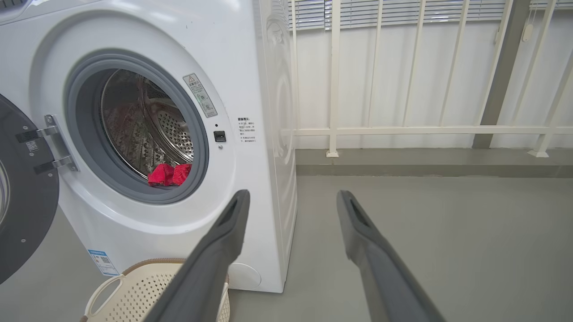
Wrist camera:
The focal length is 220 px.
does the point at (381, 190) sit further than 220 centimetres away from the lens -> no
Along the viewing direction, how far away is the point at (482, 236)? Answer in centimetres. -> 77.0 centimetres
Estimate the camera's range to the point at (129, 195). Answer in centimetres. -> 53.8 centimetres
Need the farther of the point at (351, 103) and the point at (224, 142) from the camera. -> the point at (351, 103)
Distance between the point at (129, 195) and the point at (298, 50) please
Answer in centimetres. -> 112.7 centimetres
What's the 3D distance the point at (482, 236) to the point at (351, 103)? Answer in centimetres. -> 91.2 centimetres
